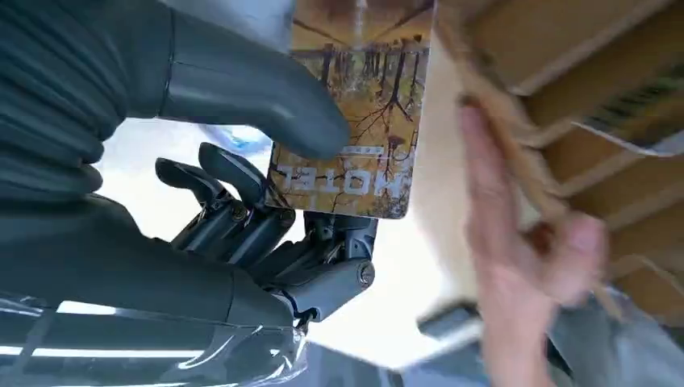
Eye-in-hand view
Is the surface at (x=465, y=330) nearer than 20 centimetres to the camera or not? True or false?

false

